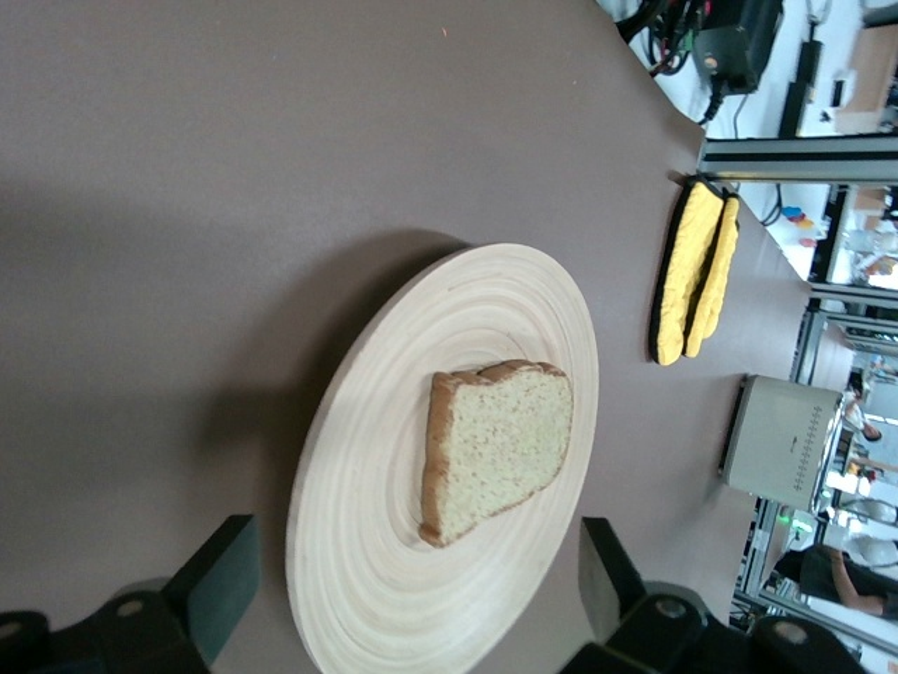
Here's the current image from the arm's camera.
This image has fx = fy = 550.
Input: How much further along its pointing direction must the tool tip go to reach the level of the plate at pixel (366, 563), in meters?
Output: 0.15
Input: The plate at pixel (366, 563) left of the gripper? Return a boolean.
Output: True
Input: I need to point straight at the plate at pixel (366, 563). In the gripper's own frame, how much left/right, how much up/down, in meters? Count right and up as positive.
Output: (-0.04, -0.08)
